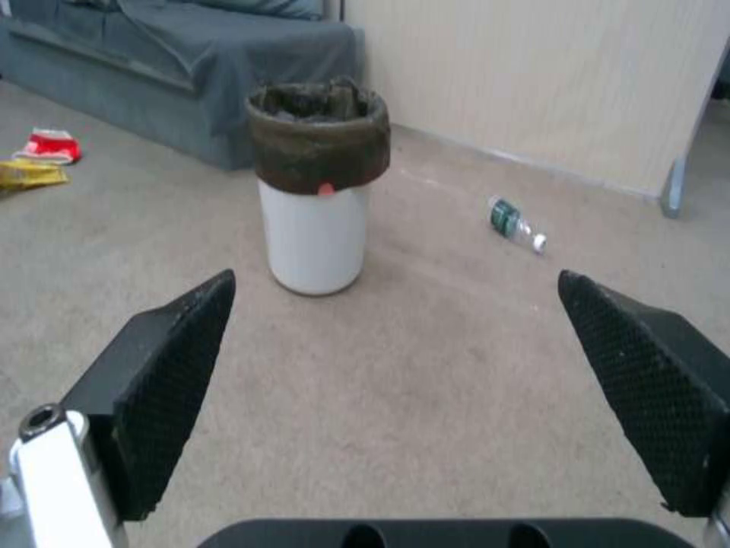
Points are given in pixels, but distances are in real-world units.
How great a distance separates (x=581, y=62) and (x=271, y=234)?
1.171 metres

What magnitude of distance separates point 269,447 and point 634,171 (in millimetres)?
1400

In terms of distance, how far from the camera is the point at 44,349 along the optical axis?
0.576 meters

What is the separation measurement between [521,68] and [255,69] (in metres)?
0.940

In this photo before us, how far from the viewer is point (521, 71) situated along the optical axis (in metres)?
1.354

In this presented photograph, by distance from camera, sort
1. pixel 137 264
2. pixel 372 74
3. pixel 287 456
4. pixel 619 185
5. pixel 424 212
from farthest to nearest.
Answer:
pixel 372 74
pixel 619 185
pixel 424 212
pixel 137 264
pixel 287 456

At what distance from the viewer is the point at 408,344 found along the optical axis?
0.636 metres

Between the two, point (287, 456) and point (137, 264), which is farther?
point (137, 264)

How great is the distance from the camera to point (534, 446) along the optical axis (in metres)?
0.512

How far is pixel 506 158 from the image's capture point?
145.6 centimetres

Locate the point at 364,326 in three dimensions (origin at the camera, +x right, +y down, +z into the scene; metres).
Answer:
(-0.003, 0.068, 0.663)

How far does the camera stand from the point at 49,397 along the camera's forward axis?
1.710 ft

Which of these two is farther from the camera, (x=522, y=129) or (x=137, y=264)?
(x=522, y=129)

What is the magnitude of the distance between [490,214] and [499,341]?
1.318 ft

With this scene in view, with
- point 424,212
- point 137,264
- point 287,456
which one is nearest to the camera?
point 287,456

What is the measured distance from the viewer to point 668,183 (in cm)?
122.6

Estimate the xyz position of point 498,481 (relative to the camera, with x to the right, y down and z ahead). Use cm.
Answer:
(16.7, 19.5, 46.9)

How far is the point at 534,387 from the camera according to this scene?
589 mm

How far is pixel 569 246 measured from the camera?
0.965 m

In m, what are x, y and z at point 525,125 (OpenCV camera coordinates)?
(0.607, -0.427, 1.407)

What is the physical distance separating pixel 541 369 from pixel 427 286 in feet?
0.802

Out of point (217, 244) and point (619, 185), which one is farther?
point (619, 185)

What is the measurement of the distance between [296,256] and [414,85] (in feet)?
3.632
